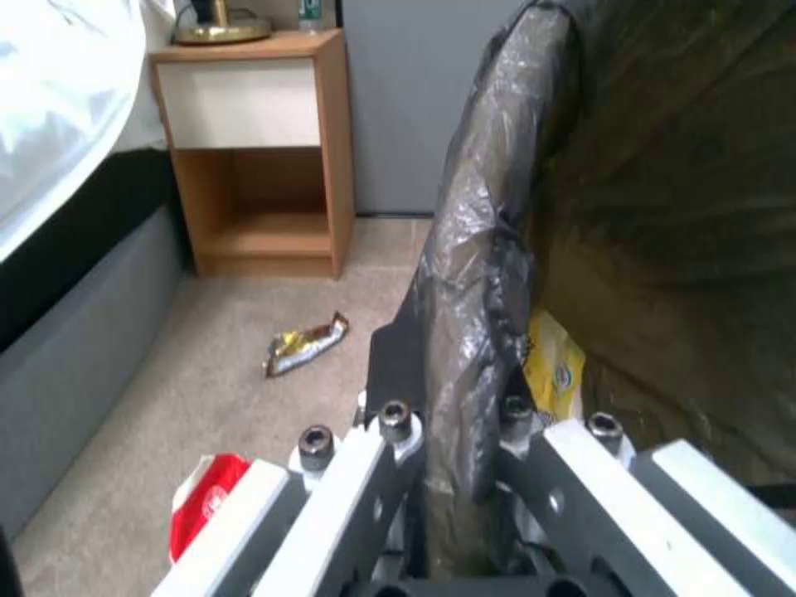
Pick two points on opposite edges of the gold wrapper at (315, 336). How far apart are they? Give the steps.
Physical size ≈ 19.1 cm
Edge pixels: (265, 360), (348, 322)
Size in pixels = √((348 - 265)² + (360 - 322)²) = 91 px
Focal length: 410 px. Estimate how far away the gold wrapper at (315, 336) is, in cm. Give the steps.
Distance from the camera = focal length × physical size / size in pixels = 410 × 19.1 / 91 = 86.1 cm
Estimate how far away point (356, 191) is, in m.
1.306
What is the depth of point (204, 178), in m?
1.077
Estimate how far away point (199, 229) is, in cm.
105.2
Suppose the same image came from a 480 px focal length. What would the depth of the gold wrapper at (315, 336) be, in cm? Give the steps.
Distance from the camera = focal length × physical size / size in pixels = 480 × 19.1 / 91 = 100.7 cm
